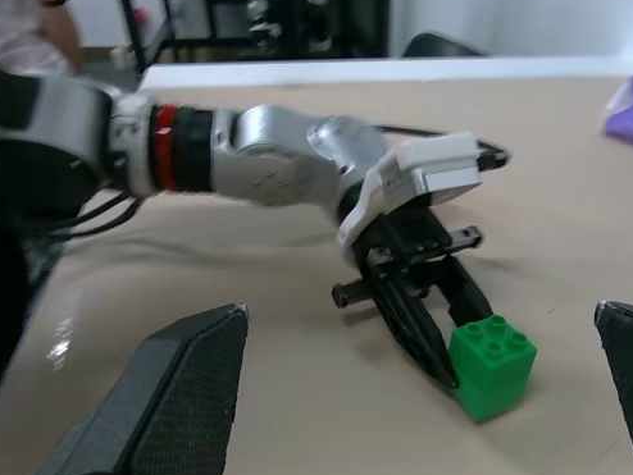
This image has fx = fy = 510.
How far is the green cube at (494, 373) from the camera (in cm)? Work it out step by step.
Actual size ≈ 4.8 cm
Opposite edges: (477, 321), (506, 408)
Size in pixels = √((506 − 477)² + (408 − 321)²) = 92 px
Distance from the camera = focal length × actual size / size in pixels = 510 × 4.8 / 92 = 26.6 cm
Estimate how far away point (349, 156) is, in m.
0.316
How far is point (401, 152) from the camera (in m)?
0.256
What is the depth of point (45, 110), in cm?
27.2
